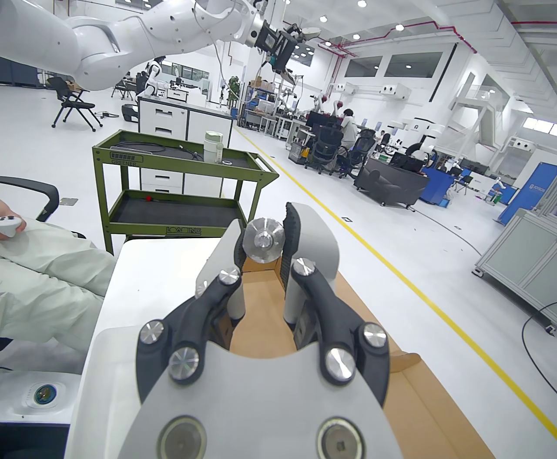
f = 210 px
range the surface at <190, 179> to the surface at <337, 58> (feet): 26.2
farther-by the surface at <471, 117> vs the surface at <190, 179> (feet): 12.6
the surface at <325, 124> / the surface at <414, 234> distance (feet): 9.4
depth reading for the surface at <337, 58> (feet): 23.2
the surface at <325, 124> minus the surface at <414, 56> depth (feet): -5.0
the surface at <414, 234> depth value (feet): 9.3
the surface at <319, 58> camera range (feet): 22.4
